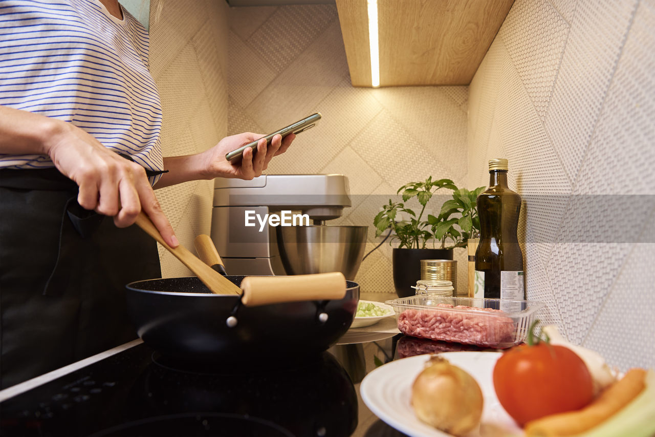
- Between the olive oil bottle and the carrot, what's closest to the camera?
- The carrot.
- How far does the carrot seen at column 593, row 409 sit from the olive oil bottle seen at column 499, row 240? (in cm)
- 58.0 cm.
- Please compute the straight-line distance between the frying pan seen at column 236, row 320 and the ground meat seen at column 458, row 326. (in cm)
- 38.0 cm.
- Which one is closer to the lens, the frying pan or the ground meat seen at column 458, row 326, in this image?
- The frying pan.
- Checking: how far is pixel column 89, row 341 from my camera right now? (in cm)
- 80.8 cm.
